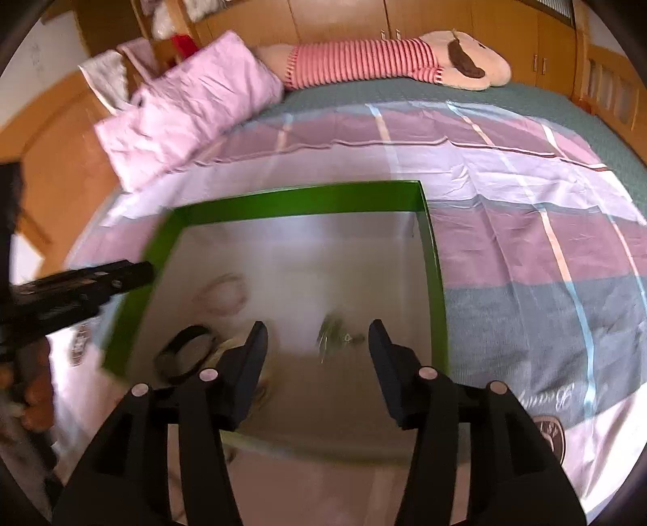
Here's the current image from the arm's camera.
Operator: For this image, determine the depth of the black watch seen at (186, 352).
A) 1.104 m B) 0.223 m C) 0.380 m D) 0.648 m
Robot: B
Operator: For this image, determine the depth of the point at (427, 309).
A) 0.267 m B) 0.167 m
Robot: B
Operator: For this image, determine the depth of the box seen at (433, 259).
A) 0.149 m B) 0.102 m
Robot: A
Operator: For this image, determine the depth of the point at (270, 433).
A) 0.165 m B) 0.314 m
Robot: A
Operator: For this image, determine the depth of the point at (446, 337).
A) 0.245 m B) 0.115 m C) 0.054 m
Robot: B
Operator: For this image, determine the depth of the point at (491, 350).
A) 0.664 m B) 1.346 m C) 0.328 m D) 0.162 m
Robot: D
